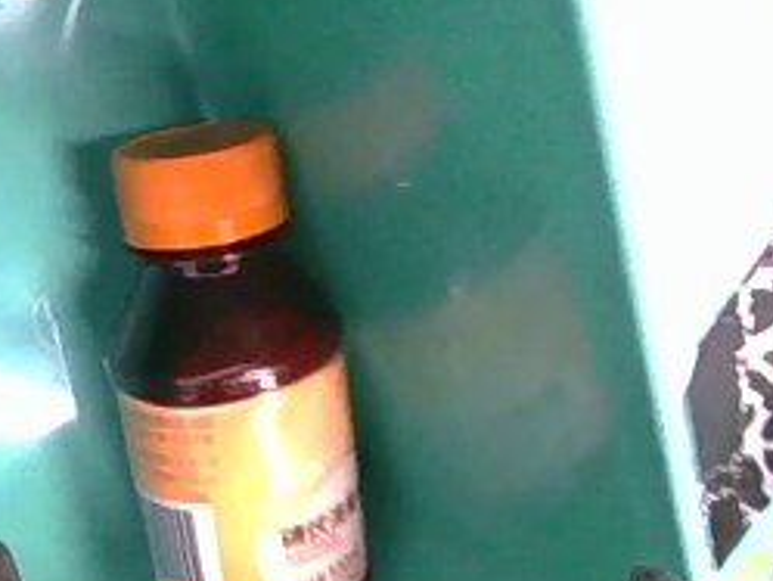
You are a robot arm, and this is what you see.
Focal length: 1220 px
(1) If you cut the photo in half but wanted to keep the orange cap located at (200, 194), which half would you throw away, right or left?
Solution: right
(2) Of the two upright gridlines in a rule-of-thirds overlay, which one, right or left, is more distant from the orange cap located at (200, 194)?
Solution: right
